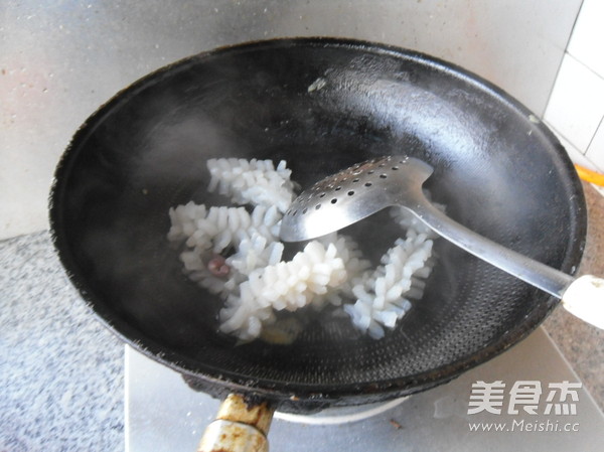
Q1. Looking at this photo, would you say the wok rim is nearer to the camera than the metal skimmer?
A1. Yes.

Q2. Can you tell how far the spoon handle at x=493, y=252 is from the camera in inches?
A2. 18.7 inches.

Q3. Please give distance of the metal skimmer at x=405, y=192 from the wok rim at x=298, y=387. Report lengths in inches.
A3. 6.9 inches.

Q4. How far is the spot at pixel x=390, y=283 from where the picture was taken in inches?
A4. 20.7 inches.

Q5. What distance is the spot at pixel x=374, y=192 from the camera at in inches?
A5. 21.3 inches.

Q6. So how far away from us is the spot at pixel x=260, y=359 in this picture in inches?
A6. 19.5 inches.

Q7. What's the distance to the spot at pixel x=383, y=340 from the camera position in inches?
A7. 20.1 inches.

